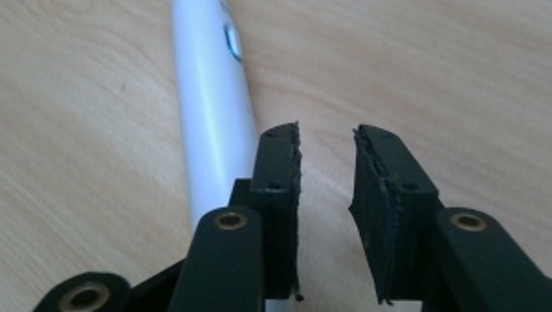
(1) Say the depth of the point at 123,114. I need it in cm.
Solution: That's 15.7 centimeters.
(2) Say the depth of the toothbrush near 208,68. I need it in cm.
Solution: That's 14.1 centimeters.
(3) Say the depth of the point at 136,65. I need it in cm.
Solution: That's 16.5 centimeters.
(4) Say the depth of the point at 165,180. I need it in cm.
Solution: That's 14.5 centimeters.
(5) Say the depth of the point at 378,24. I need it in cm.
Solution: That's 15.9 centimeters.
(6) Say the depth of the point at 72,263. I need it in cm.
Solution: That's 13.7 centimeters.
